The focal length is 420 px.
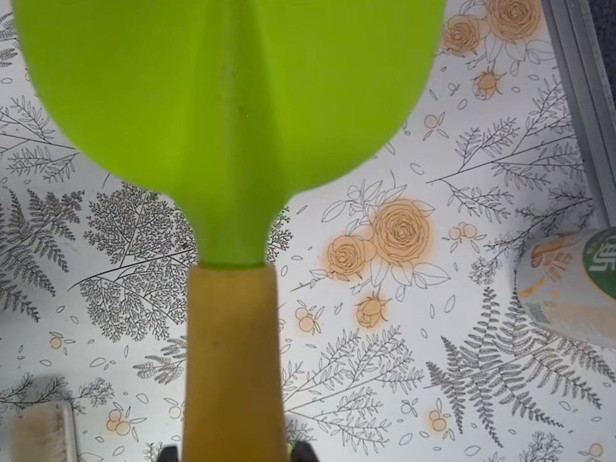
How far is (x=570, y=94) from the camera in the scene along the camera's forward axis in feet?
1.13

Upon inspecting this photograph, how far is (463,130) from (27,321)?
33.1 cm

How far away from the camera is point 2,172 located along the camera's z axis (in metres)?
0.27

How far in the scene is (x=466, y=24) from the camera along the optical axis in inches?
13.09

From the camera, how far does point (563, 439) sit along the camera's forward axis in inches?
12.66

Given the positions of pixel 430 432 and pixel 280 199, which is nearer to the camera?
pixel 280 199

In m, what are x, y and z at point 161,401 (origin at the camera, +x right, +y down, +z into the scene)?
(-0.100, 0.109, 0.277)

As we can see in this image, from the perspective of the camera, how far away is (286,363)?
294mm

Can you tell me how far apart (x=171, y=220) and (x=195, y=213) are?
230mm

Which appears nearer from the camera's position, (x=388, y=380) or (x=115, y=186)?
(x=115, y=186)

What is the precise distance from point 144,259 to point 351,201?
0.15m

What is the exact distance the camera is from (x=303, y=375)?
0.967ft

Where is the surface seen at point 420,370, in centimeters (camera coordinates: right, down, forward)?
(7.3, 8.8, 30.8)

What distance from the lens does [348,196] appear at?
1.013 ft

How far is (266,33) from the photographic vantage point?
6.5cm

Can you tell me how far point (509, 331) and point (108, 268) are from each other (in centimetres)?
27.9

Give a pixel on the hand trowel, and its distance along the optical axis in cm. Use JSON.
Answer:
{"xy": [223, 75], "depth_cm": 6.4}
